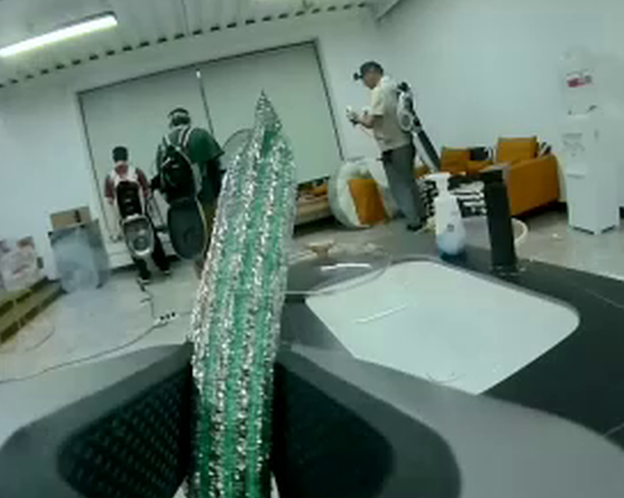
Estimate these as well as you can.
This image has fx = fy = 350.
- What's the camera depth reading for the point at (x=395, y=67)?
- 4.64m
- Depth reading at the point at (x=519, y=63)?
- 2.86m
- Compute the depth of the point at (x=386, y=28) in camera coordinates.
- 4.48m
